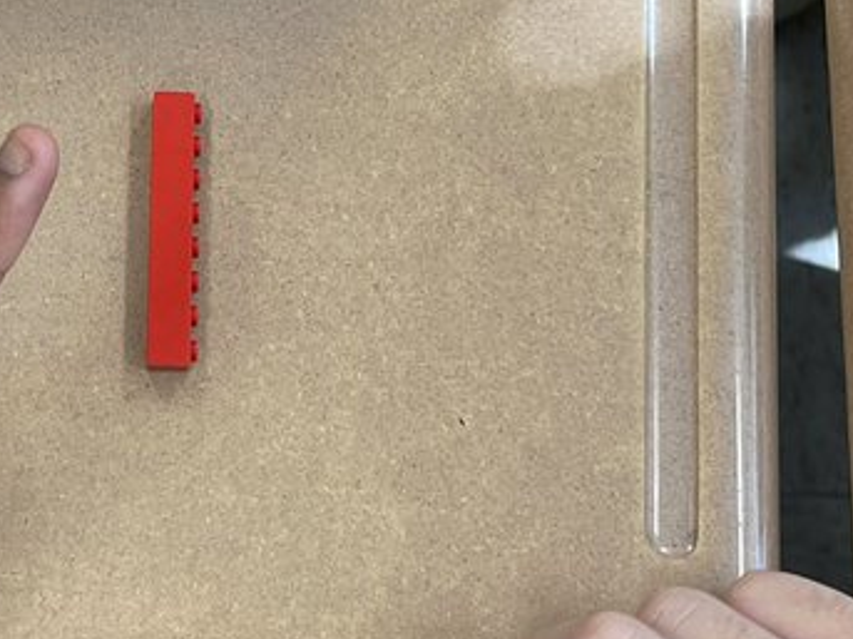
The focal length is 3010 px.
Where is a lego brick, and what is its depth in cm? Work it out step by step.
Location: (172, 229)
Edges: (172, 88), (172, 371)
Apparent span = 371 - 88 = 283 px
True span ≈ 6.4 cm
Distance from the camera = focal length * true span / apparent span = 3010 * 6.4 / 283 = 68.1 cm
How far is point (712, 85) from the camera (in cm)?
69.9
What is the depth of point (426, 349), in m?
0.678
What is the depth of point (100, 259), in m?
0.685
